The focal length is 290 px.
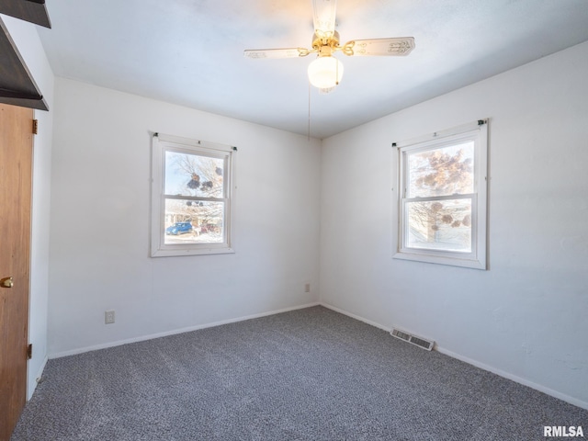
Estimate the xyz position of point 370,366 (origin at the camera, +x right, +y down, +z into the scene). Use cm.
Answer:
(69, 131, 260)

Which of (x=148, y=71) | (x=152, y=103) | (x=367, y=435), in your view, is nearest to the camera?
(x=367, y=435)

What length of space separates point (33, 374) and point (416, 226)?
12.0 ft

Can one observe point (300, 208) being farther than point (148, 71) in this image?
Yes

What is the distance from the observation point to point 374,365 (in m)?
2.62

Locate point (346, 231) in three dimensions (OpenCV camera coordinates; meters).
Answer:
(0.74, 0.16, 4.04)

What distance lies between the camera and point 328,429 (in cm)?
180

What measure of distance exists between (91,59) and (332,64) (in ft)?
6.71

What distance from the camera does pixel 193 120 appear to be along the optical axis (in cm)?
339

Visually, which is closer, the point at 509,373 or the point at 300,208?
the point at 509,373

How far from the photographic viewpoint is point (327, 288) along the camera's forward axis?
4367mm

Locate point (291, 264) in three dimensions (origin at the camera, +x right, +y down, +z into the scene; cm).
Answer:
(-3, 64, 422)

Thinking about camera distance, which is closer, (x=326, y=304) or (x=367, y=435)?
(x=367, y=435)

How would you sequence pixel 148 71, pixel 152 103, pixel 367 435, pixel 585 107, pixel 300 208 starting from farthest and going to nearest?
pixel 300 208, pixel 152 103, pixel 148 71, pixel 585 107, pixel 367 435

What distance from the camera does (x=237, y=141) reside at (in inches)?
147

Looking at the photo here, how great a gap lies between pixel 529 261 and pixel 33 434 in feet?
11.9

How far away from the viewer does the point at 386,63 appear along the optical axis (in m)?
2.41

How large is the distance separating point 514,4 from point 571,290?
78.4 inches

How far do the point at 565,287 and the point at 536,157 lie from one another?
3.33ft

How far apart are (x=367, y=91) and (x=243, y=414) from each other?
2958mm

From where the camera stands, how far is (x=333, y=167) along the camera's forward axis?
429 centimetres

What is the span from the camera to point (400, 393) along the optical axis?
7.16ft

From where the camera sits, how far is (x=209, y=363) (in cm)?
261
